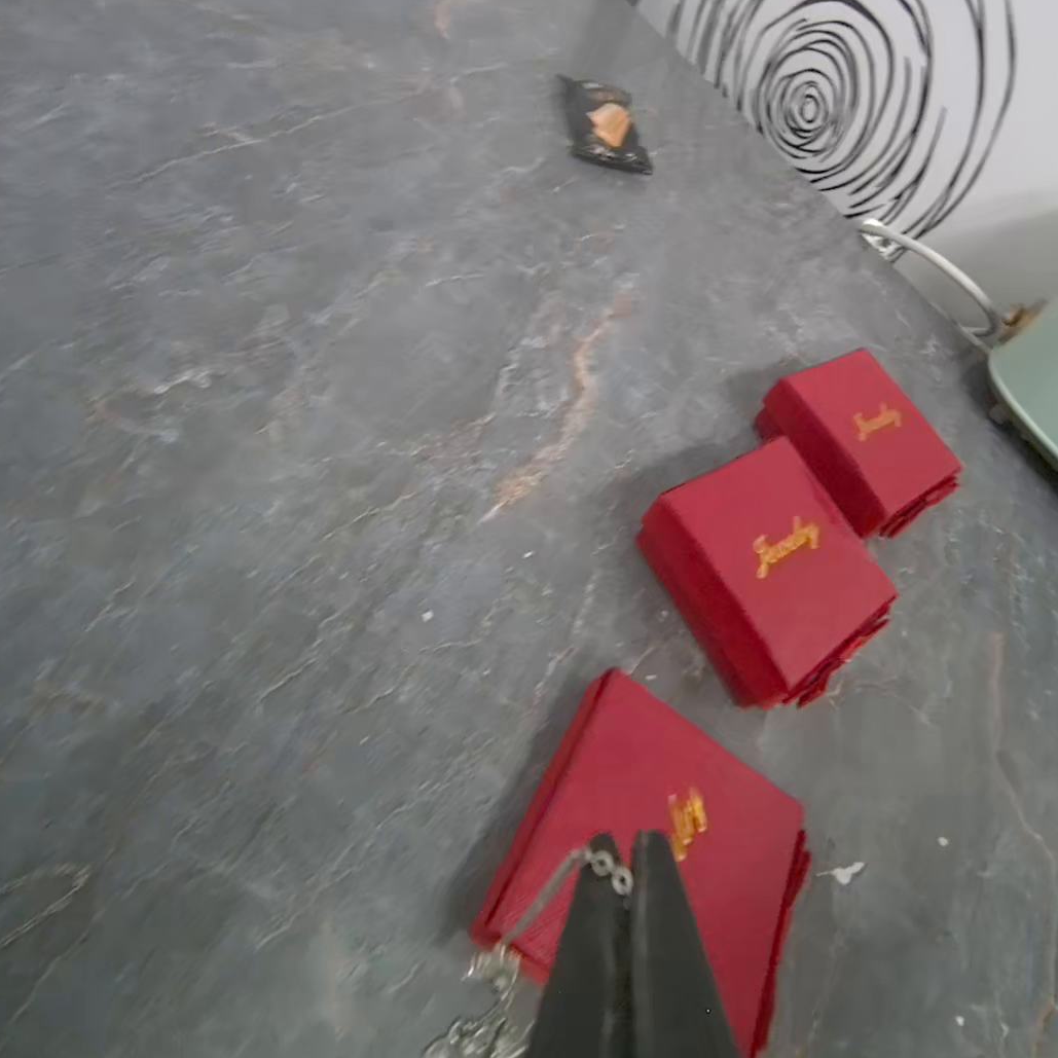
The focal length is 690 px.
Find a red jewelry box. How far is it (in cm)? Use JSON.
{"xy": [840, 409], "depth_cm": 35.6}
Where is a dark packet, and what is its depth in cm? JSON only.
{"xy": [593, 105], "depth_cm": 45.4}
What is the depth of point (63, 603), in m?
0.201
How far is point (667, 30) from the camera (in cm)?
66.8
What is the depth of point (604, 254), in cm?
40.1
